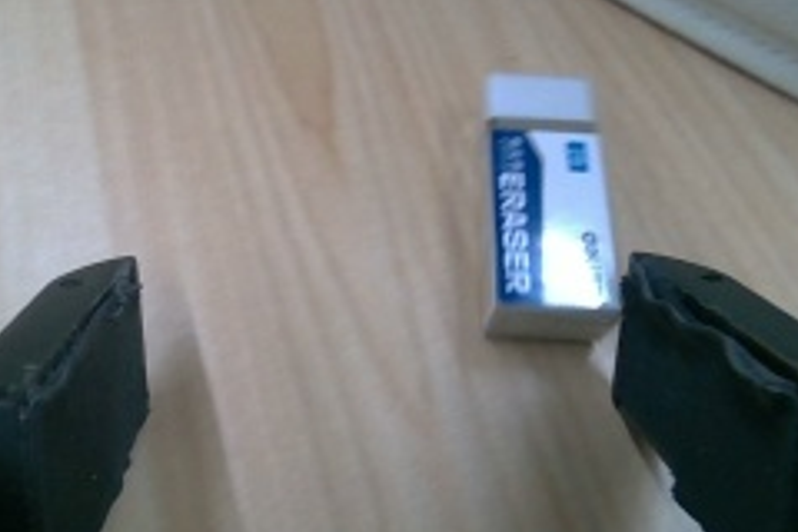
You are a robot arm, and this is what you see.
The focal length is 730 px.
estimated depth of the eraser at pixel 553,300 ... 10.0 cm
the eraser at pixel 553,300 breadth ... 1.6 cm
